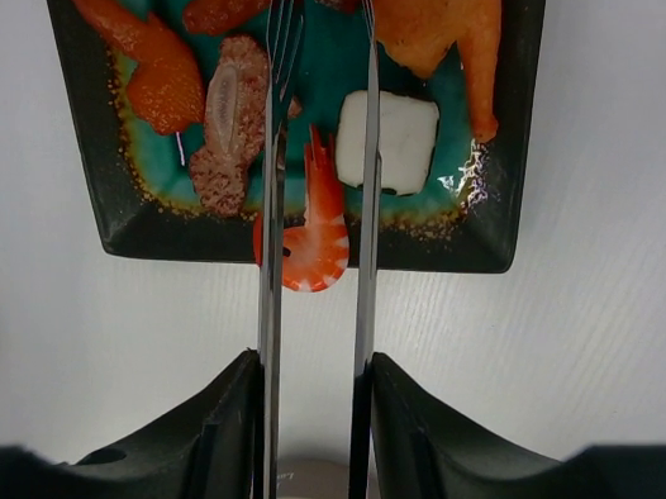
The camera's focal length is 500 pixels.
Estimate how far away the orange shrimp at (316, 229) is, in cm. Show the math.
Real size ≈ 6.9 cm
Endpoints: (314, 292), (321, 140)
Size in pixels = √((321 - 314)² + (292 - 140)²) = 152 px
Distance from the camera = focal length · real size / size in pixels = 500 · 6.9 / 152 = 22.7 cm
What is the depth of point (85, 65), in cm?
22.7
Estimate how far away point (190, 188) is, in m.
0.251
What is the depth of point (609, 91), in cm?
20.5
